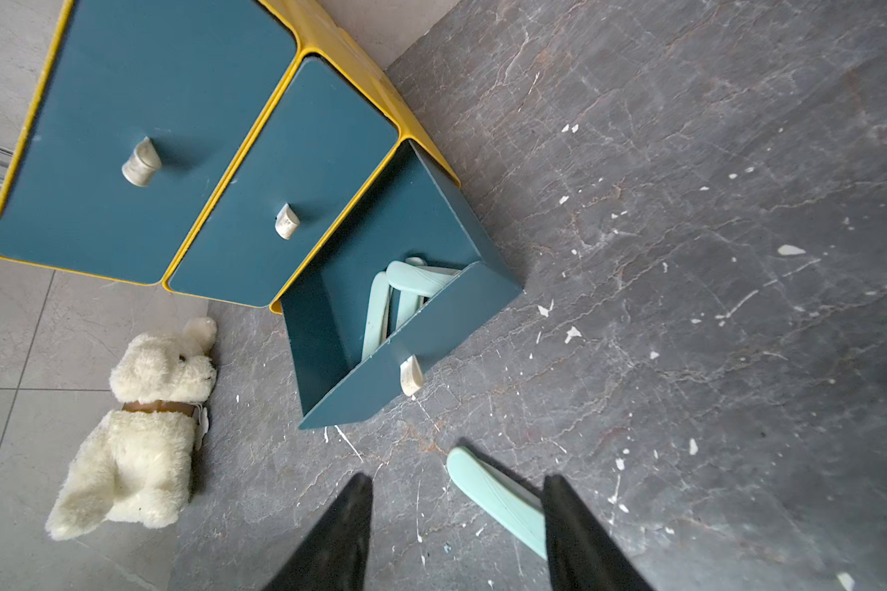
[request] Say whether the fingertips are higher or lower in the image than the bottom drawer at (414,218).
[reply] Lower.
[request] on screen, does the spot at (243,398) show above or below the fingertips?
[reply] Above.
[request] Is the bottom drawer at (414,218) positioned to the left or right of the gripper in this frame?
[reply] Left.
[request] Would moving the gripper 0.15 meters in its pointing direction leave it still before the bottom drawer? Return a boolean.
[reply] True
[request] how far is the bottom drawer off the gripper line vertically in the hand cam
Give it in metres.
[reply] Up by 0.009 meters.
